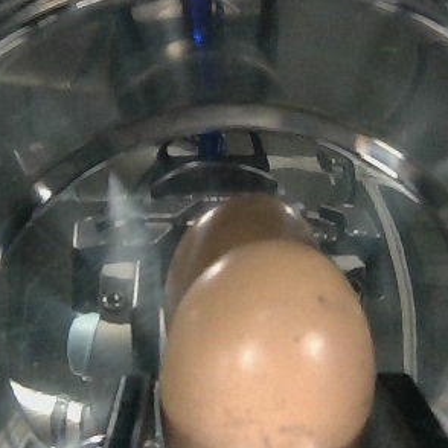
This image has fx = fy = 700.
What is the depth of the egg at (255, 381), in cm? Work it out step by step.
Actual span ≈ 3.9 cm
Edges: (160, 381), (374, 381)
Apparent span = 374 − 160 = 214 px
Depth = focal length × actual span ÷ apparent span = 700 × 3.9 ÷ 214 = 12.8 cm
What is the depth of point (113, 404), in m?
0.14
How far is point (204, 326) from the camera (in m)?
0.12
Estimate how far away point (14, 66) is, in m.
0.17
